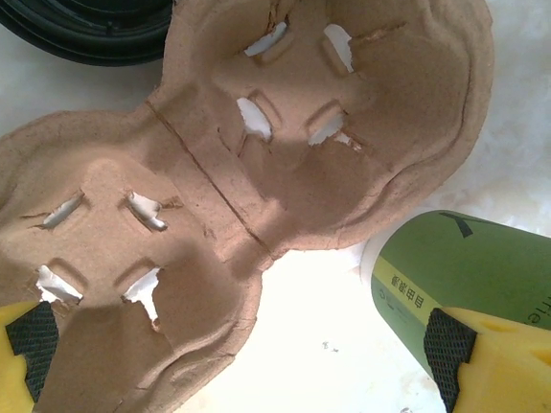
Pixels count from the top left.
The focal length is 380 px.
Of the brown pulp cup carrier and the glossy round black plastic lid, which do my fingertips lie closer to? The brown pulp cup carrier.
